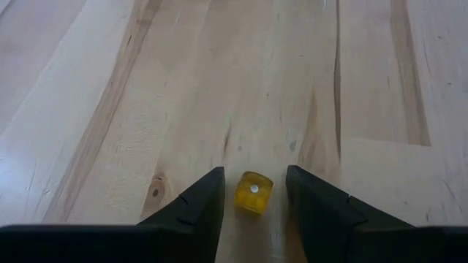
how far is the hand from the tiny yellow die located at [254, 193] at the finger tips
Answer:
About 1.4 centimeters.
